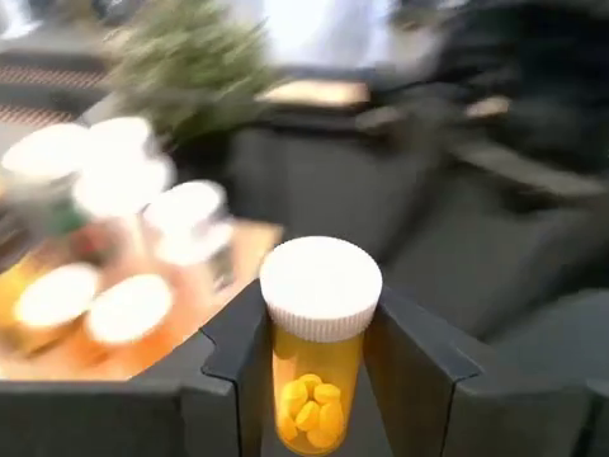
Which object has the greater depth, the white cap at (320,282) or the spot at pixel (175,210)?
The spot at pixel (175,210)

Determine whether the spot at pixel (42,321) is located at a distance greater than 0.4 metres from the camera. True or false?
False

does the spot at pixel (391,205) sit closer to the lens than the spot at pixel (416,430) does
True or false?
False

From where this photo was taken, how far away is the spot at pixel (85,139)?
About 0.29 metres

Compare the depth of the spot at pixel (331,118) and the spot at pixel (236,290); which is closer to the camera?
The spot at pixel (236,290)

